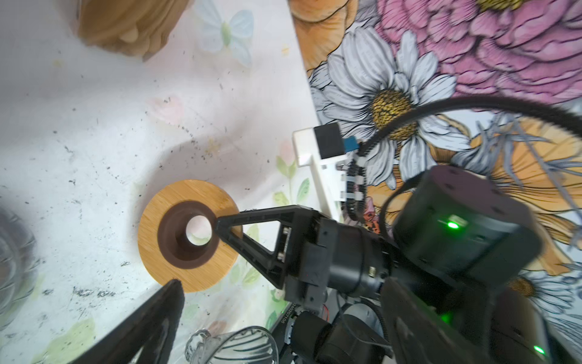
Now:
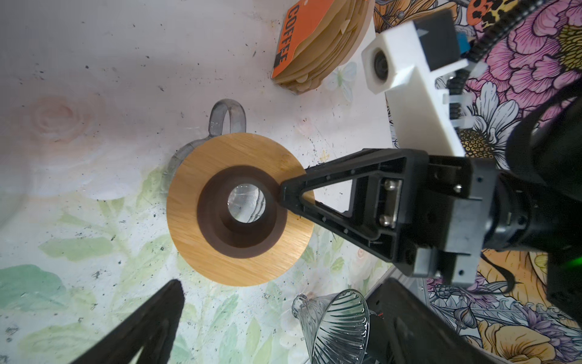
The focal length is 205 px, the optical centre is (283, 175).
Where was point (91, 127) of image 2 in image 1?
out of view
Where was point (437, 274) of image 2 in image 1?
moved
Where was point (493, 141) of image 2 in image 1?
[415, 102]
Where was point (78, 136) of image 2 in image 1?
out of view
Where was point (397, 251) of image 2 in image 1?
moved
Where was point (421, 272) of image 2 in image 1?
moved
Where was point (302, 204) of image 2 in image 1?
moved
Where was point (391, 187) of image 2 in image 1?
moved
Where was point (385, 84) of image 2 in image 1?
moved
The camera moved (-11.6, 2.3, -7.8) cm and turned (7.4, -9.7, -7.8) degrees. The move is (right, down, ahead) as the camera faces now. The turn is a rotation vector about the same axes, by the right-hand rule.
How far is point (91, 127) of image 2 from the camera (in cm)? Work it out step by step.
In image 1: out of view, so can't triangulate
Estimated depth ≈ 18.6 cm
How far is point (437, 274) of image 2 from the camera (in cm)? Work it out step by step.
In image 1: it moved, so can't triangulate
Estimated depth ≈ 11.3 cm
